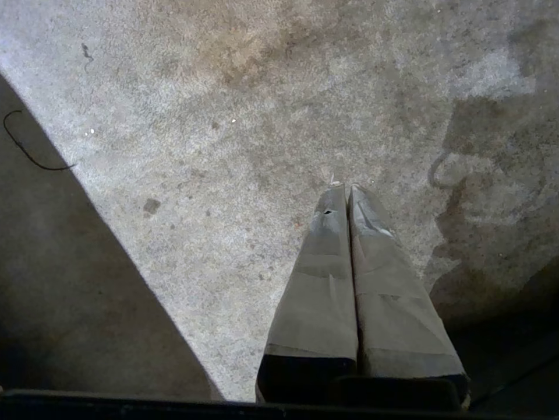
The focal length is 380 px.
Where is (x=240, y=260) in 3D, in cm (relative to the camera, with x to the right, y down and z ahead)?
(-5.0, 6.6, 49.7)

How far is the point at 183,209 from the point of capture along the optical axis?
1.589 ft

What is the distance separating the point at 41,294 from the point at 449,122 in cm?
59.1

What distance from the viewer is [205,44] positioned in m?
0.419

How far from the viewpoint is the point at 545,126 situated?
1.296 ft

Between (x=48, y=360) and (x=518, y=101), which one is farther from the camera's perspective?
(x=48, y=360)

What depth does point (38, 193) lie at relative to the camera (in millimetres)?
509

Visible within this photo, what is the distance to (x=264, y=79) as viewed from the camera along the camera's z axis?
1.383ft

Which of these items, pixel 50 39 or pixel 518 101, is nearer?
pixel 518 101

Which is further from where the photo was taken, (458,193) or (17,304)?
(17,304)

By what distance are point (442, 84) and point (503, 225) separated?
0.187m

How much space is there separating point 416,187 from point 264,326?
0.280 meters

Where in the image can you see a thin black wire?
(27, 154)

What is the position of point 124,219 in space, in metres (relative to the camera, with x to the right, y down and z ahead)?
(-0.199, 0.012, 0.501)

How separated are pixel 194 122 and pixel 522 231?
1.365ft

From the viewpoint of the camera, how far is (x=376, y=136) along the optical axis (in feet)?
1.391

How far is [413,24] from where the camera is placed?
38.3 cm

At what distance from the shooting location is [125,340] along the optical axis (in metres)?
0.565
